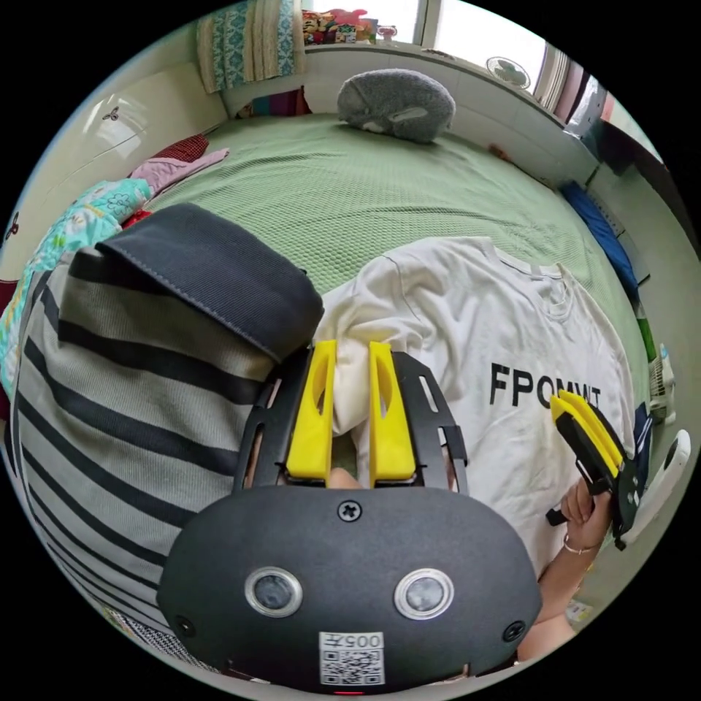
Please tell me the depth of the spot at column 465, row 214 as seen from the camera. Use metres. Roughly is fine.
0.30 m
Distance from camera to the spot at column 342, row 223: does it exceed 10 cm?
Yes
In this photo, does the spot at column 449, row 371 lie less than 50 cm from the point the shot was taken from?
Yes
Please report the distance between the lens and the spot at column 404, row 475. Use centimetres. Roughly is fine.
6 cm
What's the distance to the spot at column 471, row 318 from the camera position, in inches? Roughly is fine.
8 in
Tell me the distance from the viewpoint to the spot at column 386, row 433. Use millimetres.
75 mm
